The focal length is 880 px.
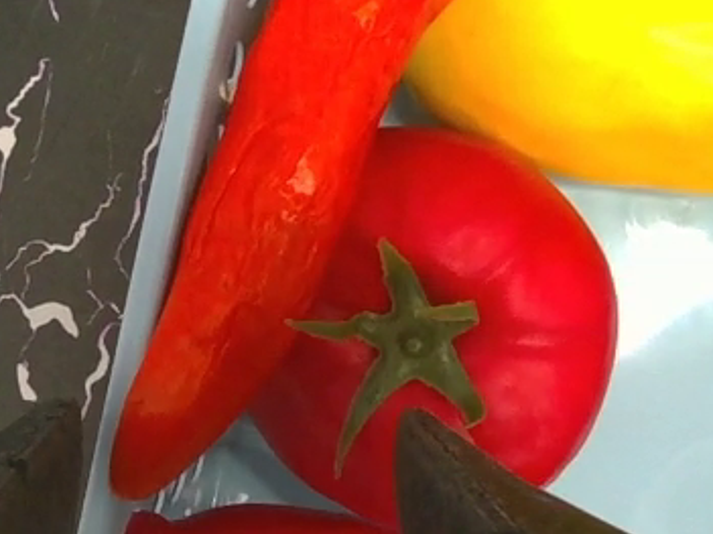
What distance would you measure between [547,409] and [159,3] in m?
0.144

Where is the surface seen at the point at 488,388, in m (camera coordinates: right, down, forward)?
(0.023, 0.022, 0.161)

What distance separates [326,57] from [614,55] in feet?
0.213

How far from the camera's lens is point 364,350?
16.2 cm

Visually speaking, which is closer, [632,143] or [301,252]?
[301,252]

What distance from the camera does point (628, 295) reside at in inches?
8.76

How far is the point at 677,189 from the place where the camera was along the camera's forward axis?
20.2 cm

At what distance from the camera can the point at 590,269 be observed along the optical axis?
167 millimetres

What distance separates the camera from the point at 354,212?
0.533 feet

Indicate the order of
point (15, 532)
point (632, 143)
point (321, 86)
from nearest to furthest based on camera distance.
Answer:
point (15, 532) → point (321, 86) → point (632, 143)

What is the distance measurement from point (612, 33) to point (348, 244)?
0.215 feet

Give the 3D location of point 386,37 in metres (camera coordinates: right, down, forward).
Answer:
(0.004, -0.037, 0.146)

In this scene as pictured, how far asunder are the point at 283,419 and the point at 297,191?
0.052m

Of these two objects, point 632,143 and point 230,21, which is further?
point 632,143

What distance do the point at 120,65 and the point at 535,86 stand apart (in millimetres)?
109

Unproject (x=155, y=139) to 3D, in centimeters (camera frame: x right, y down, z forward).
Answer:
(-5.3, -3.4, 23.0)

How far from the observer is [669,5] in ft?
0.571

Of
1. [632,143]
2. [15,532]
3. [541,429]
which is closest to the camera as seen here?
[15,532]

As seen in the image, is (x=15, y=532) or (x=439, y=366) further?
(x=439, y=366)

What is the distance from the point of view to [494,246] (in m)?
0.161

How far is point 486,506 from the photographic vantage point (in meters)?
0.099

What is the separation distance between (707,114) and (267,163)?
0.093m

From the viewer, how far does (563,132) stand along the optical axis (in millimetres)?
189
